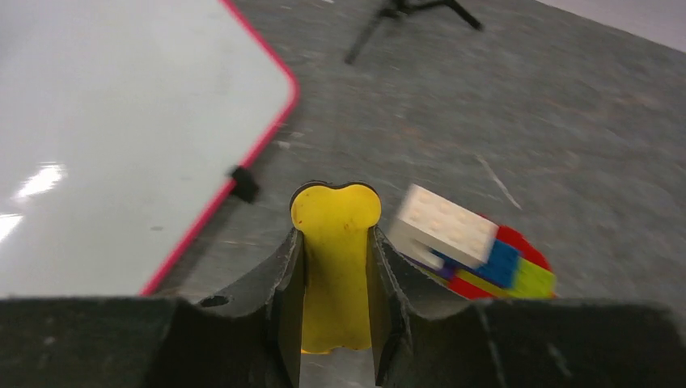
Q1. how far is the spot at (x=569, y=95) from the spot at (x=486, y=189) in real life
[cm]
A1. 18.3 cm

Q2. What distance is the spot at (x=604, y=28) from the camera at, in cm?
A2. 47.4 cm

Q3. How far is the spot at (x=27, y=73) from the spot at (x=604, y=28), in cm?
A3. 63.3 cm

Q4. the depth at the spot at (x=268, y=163), in cm?
A4. 34.0 cm

